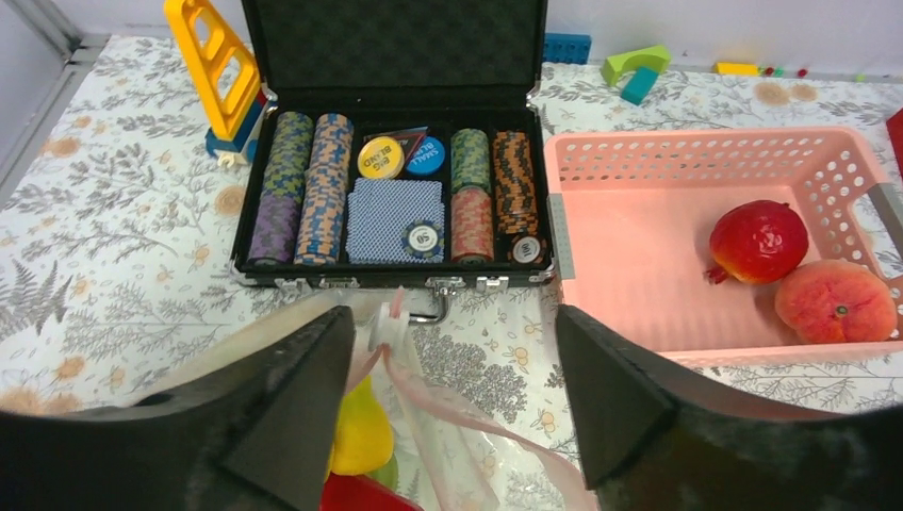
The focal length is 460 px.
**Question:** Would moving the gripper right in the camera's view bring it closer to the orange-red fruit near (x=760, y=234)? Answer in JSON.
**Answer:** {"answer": "yes"}

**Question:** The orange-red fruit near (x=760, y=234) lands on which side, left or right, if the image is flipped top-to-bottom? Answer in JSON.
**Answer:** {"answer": "right"}

